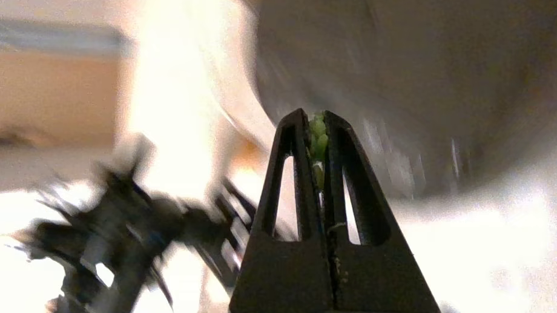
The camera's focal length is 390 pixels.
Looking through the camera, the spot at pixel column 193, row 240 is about 71cm away.
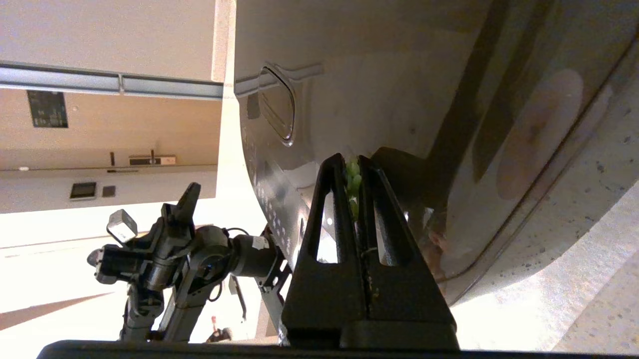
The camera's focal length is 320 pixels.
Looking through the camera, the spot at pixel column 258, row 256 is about 64cm away.
